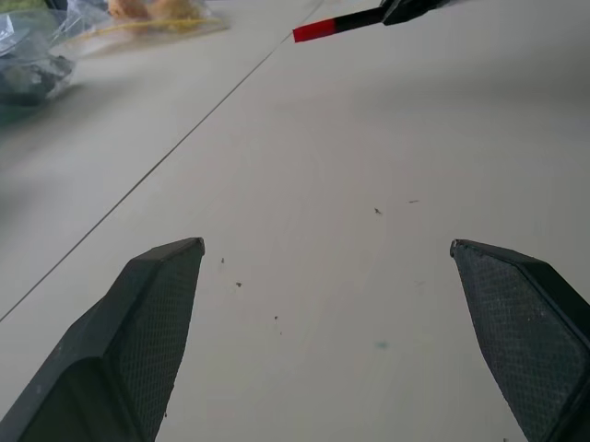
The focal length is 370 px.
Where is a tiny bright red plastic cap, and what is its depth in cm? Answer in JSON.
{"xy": [324, 28], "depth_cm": 27.9}
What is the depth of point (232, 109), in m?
0.31
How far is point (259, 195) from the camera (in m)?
0.23
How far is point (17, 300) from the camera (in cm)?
19.4
